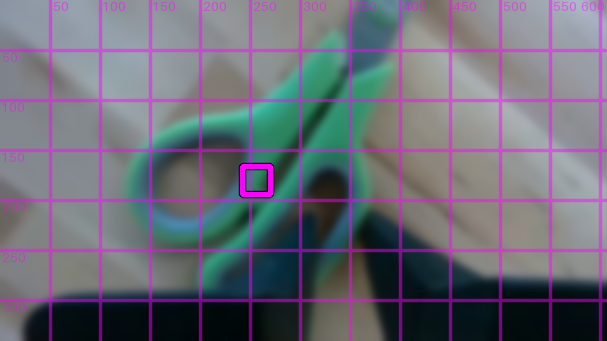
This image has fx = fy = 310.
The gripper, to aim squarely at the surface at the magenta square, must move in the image up.
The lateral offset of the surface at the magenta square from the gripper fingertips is 1.0 inches to the left.
